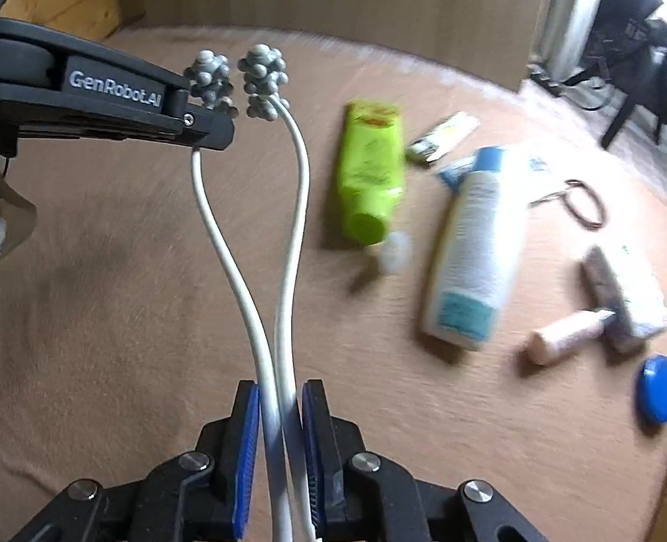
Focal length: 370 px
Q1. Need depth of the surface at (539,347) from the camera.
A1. ~7.3 inches

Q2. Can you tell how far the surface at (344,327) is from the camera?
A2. ~7.9 inches

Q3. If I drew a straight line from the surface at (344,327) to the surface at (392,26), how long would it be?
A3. ~13.9 inches

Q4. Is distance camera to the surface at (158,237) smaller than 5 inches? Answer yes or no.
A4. No

